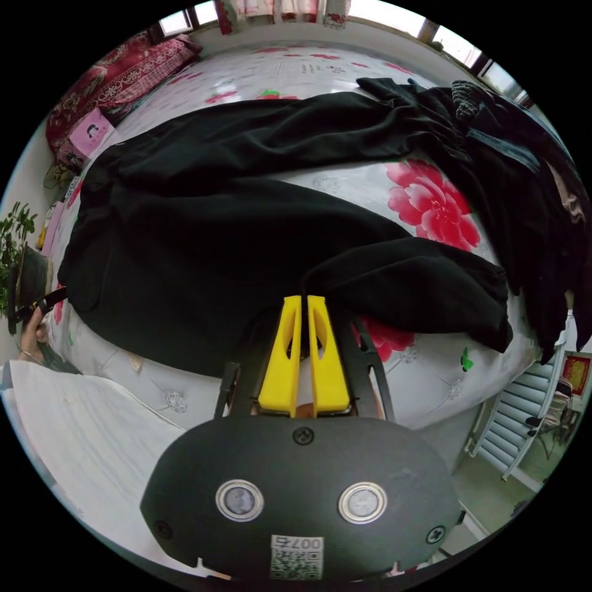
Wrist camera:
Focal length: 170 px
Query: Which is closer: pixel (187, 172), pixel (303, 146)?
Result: pixel (187, 172)
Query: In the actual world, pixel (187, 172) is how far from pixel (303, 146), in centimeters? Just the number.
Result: 19.0
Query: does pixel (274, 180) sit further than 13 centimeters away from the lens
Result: yes
